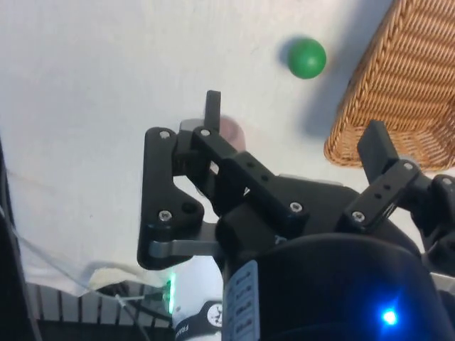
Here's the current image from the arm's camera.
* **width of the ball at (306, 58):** 4.1 cm.
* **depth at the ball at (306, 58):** 47.6 cm.
